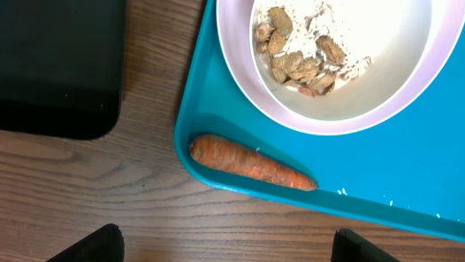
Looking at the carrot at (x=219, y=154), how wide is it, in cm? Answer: 2.2
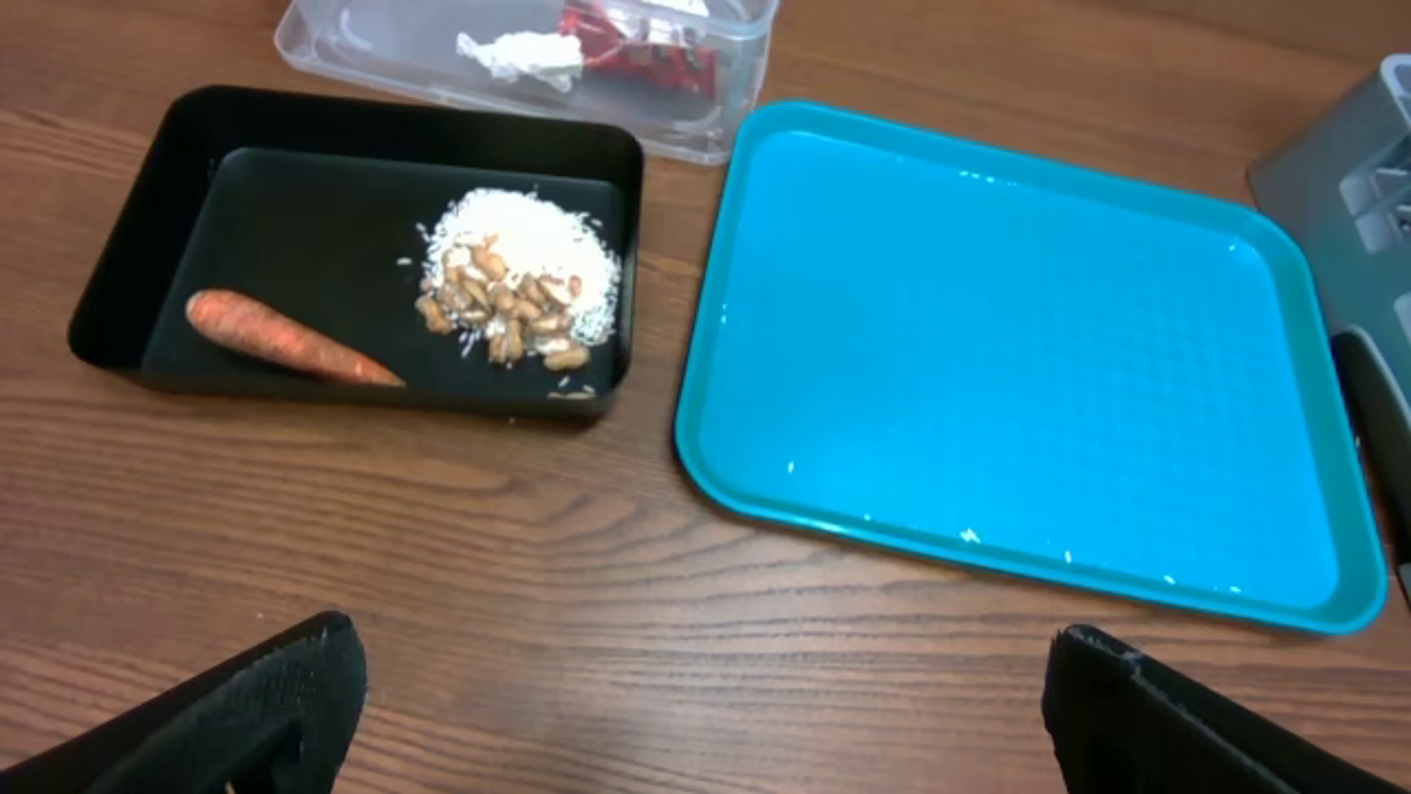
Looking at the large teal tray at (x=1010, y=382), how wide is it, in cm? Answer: 41.5
